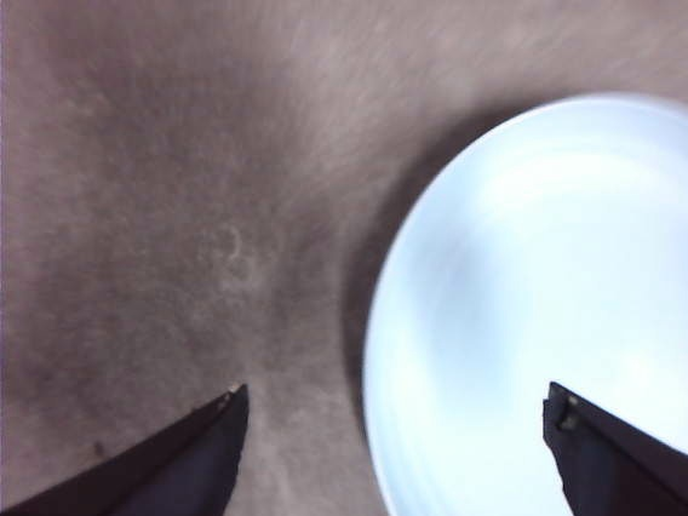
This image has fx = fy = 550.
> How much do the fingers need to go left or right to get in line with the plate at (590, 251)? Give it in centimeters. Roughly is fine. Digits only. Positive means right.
8
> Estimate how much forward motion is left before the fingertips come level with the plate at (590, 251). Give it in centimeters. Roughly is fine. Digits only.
9
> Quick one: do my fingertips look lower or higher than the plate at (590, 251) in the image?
lower
